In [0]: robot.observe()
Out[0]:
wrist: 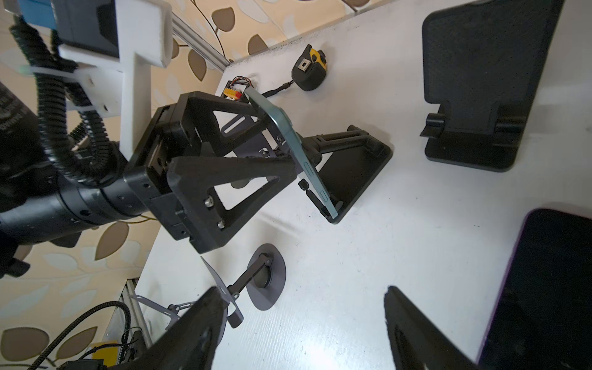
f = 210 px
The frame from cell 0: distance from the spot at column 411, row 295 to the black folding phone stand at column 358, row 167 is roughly 5.5 in
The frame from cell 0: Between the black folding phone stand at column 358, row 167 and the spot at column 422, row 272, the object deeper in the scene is the black folding phone stand at column 358, row 167.
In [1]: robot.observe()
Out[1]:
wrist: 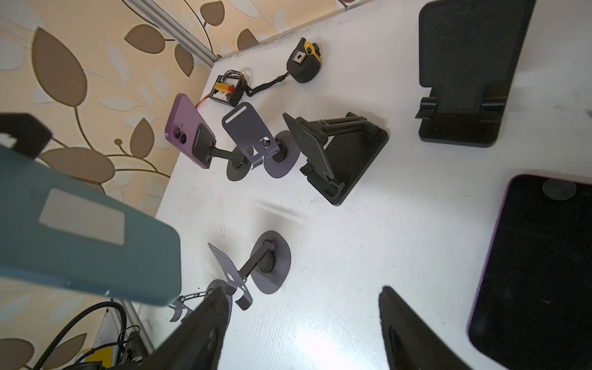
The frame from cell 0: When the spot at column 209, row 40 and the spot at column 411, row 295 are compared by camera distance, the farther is the spot at column 209, row 40.
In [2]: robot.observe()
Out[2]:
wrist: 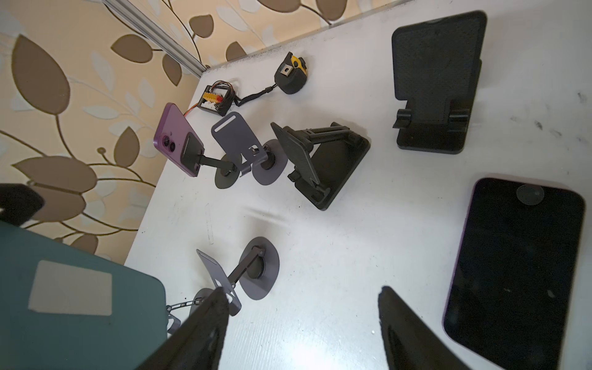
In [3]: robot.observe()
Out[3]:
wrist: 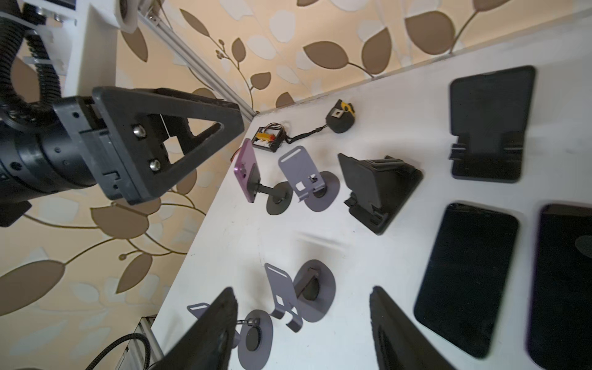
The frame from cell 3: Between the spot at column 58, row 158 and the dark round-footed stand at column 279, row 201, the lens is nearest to the spot at column 58, row 158.
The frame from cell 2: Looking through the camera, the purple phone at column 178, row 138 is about 13.3 in away.
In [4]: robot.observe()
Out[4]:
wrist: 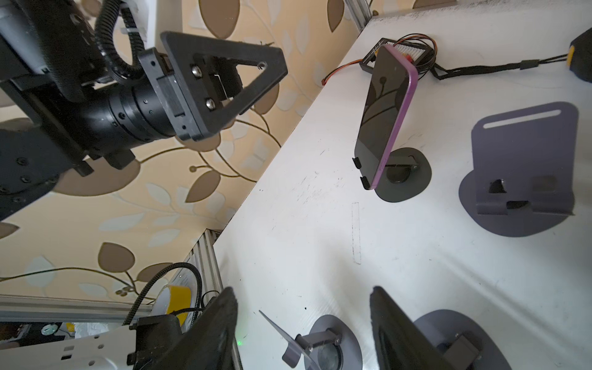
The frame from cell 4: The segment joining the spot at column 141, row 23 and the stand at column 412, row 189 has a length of 12.9 in.
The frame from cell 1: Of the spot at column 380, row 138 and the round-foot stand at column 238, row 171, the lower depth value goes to the spot at column 380, row 138.
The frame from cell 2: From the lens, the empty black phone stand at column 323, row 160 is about 12.6 in away.
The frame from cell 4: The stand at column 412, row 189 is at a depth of 11.5 in.
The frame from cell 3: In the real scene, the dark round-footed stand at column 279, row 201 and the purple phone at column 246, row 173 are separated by 4.8 in, point to point.
